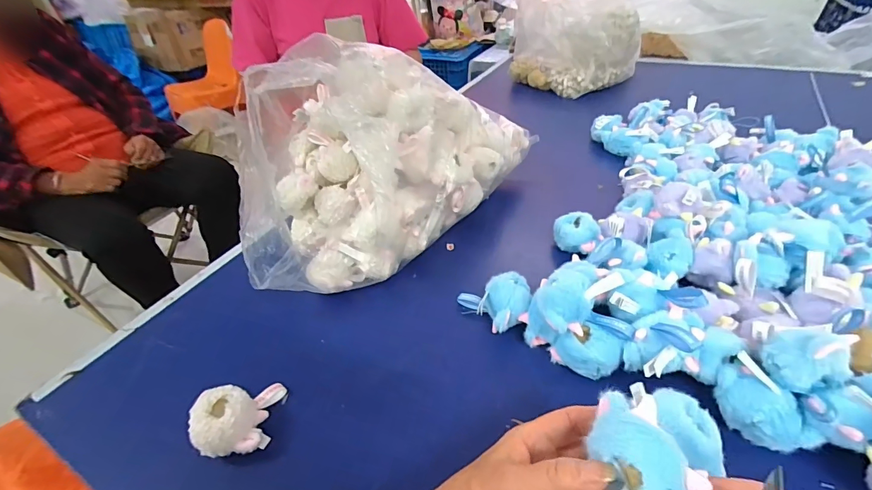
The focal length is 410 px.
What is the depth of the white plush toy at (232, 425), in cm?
36.7
